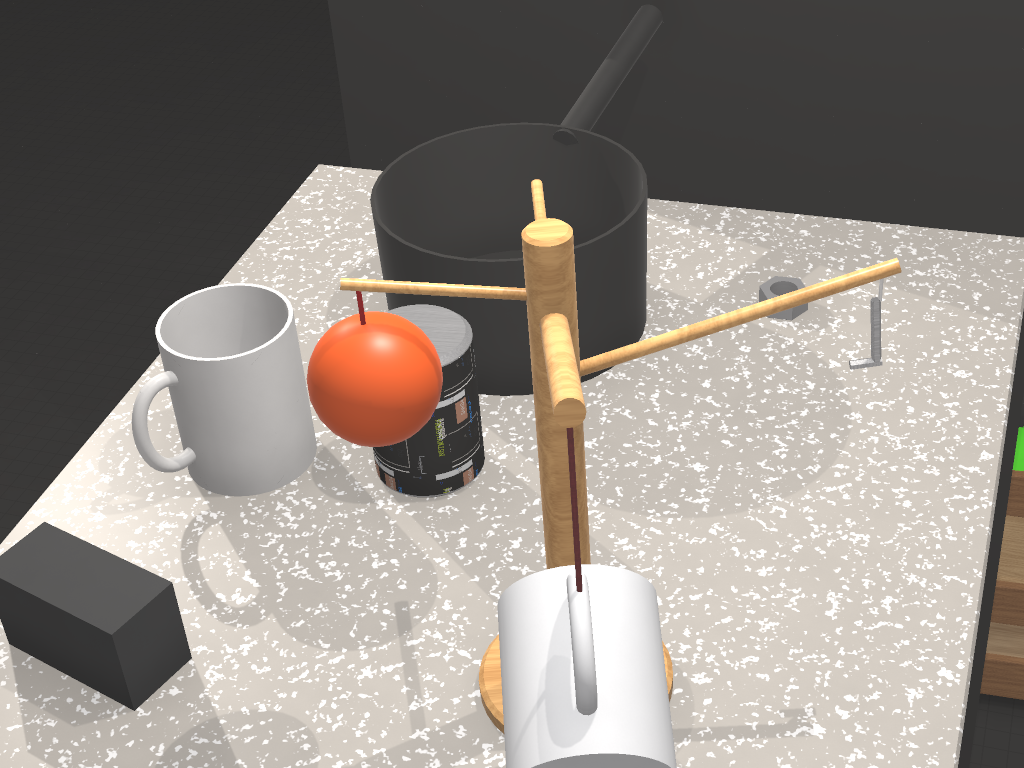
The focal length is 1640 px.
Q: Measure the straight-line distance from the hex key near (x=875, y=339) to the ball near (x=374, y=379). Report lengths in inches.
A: approx. 9.7 in
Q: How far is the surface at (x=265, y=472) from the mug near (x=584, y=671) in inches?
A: approx. 16.2 in
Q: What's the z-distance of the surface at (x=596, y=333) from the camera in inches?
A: approx. 45.7 in
